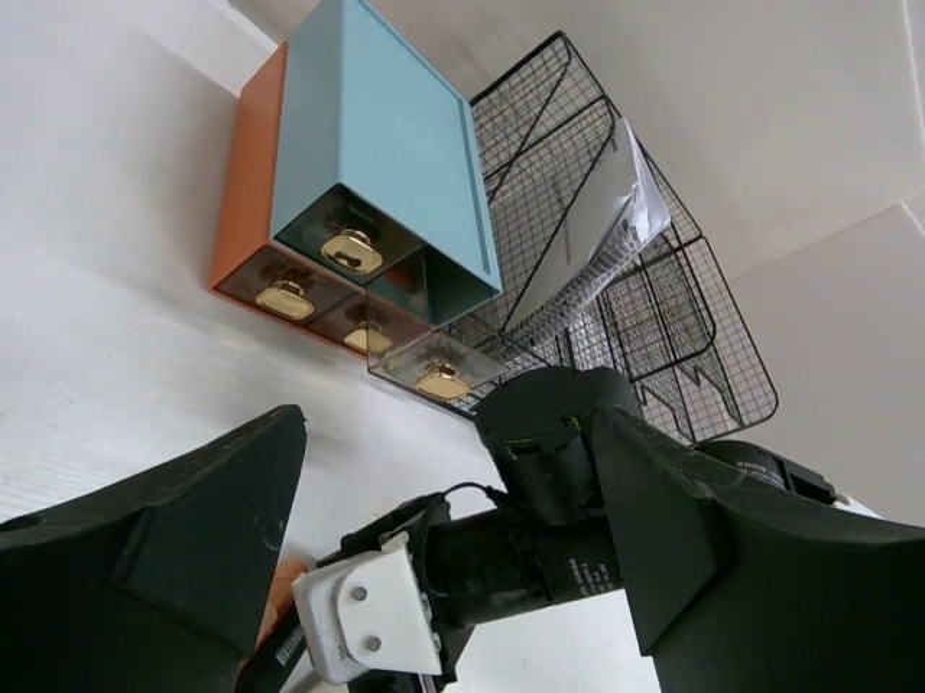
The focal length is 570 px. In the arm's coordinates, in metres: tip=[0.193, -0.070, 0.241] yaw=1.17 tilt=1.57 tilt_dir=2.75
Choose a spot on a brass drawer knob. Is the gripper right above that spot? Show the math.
Brass drawer knob: pixel (284, 299)
Spot straight below the gripper: (76, 594)
Error right in the picture ≈ 0.040 m
Error up in the picture ≈ 0.200 m
Picture right, in the arm's axes = (cos(yaw), sin(yaw)) = (cos(1.17), sin(1.17)) = (0.390, 0.921)
Picture up, in the arm's axes = (-sin(yaw), cos(yaw)) = (-0.921, 0.390)
Move = error right * picture right + error up * picture up = 0.040 * (0.390, 0.921) + 0.200 * (-0.921, 0.390) = (-0.169, 0.115) m
Goal = tip + move = (0.193, -0.070) + (-0.169, 0.115) = (0.024, 0.045) m
Length of the move = sqrt((-0.169)^2 + 0.115^2) = 0.204 m
Lined up (within 0.02 m)? 0.204 >= 0.02, so no
